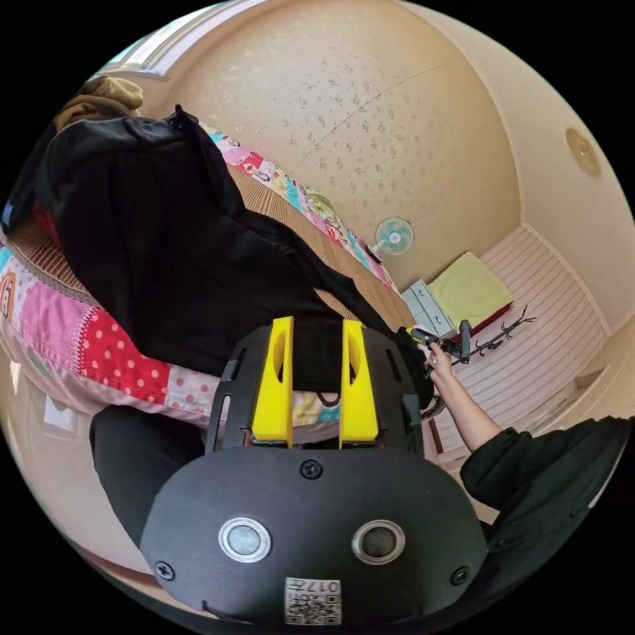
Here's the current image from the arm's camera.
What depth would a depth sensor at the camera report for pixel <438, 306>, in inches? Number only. 97.5
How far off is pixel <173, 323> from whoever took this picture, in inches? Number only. 8.5
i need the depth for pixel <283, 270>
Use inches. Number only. 17.4
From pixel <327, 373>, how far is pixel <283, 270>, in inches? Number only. 10.4
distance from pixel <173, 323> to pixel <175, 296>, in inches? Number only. 1.9
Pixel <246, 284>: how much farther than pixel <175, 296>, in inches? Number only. 4.9
